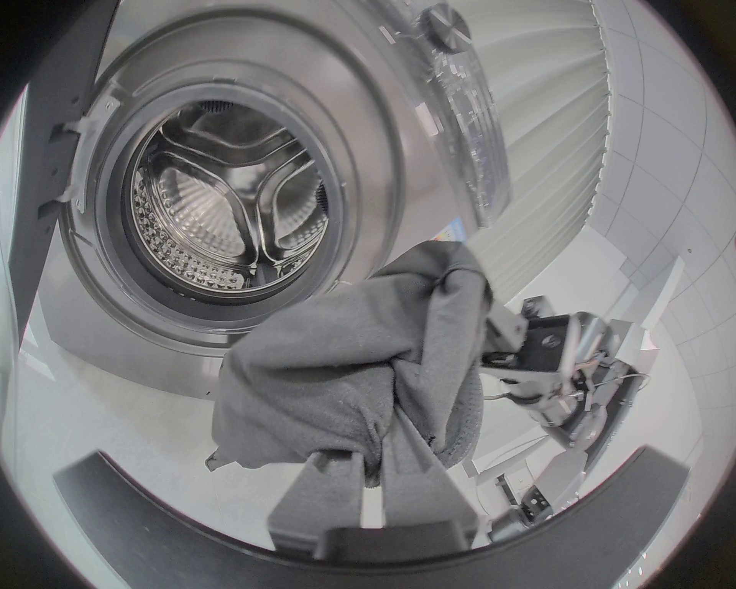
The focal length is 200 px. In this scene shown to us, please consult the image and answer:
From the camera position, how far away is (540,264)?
170.8 cm

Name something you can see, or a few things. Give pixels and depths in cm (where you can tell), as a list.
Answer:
- garment (345,375)
- bare steel drum (226,211): 39.8 cm

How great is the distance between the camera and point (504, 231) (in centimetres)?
107.0

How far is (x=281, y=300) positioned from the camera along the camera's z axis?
0.999ft

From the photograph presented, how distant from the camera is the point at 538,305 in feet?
0.52

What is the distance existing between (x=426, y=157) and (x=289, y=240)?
44.5cm

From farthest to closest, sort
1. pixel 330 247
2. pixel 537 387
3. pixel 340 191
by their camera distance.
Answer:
1. pixel 330 247
2. pixel 340 191
3. pixel 537 387

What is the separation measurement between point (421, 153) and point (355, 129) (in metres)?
0.08

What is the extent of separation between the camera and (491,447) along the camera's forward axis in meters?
1.28

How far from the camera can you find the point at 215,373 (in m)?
0.33

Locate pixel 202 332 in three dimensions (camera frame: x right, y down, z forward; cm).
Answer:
(-27.0, 6.2, 26.6)

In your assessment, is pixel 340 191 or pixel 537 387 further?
pixel 340 191

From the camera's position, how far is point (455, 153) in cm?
19.7

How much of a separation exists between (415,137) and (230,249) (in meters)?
0.52

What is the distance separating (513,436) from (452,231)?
193.6cm

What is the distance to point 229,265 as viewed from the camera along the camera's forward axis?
48.1 centimetres

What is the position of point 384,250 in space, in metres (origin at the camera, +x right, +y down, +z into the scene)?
(0.024, -0.063, 0.278)
